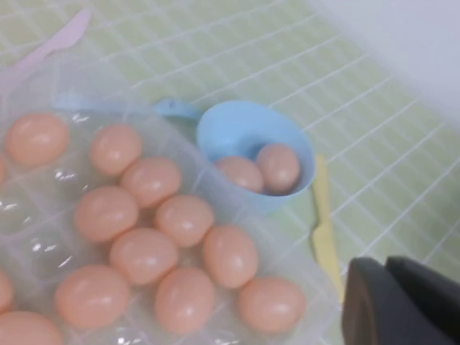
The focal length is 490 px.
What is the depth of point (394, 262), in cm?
11.0
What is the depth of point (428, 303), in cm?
9.2
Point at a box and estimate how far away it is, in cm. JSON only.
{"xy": [23, 230], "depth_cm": 39.0}
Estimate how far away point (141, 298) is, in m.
0.383
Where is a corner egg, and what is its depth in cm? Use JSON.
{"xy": [269, 304], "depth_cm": 38.0}
